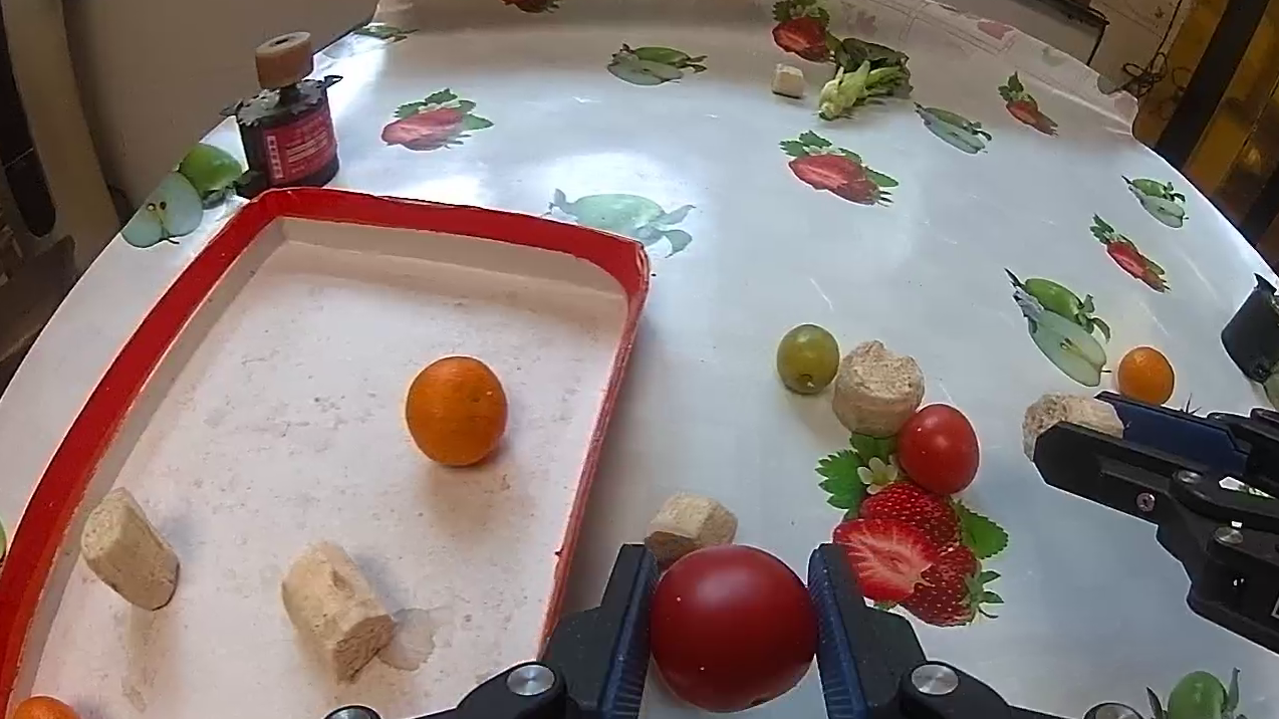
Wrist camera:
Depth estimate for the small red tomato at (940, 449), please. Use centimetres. 21.9
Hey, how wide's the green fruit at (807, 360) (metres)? 0.026
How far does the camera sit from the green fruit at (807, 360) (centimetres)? 23.9
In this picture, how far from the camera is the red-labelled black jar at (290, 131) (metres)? 0.247
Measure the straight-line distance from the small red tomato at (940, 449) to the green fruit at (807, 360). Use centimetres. 6.1
